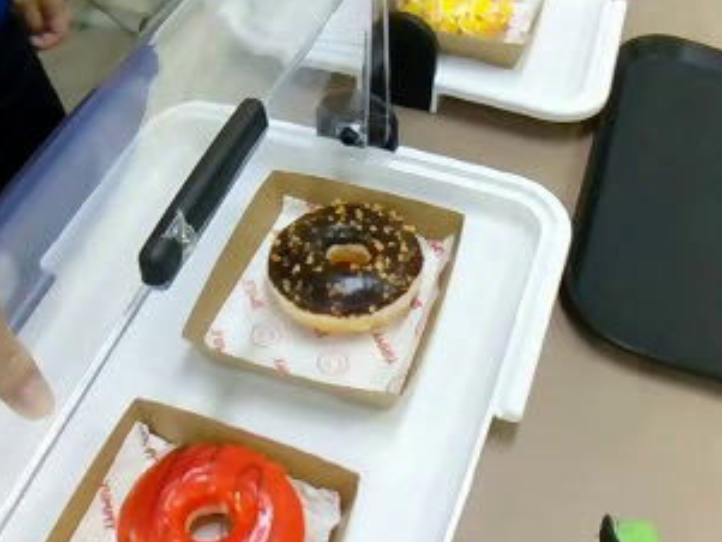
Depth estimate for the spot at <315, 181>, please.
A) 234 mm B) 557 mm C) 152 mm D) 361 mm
B) 557 mm

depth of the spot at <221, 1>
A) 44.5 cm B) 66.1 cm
A) 44.5 cm

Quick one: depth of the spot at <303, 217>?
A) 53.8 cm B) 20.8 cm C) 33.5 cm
A) 53.8 cm

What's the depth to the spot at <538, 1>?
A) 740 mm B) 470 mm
A) 740 mm

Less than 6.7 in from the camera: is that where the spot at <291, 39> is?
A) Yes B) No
B) No

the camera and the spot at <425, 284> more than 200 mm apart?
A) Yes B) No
A) Yes

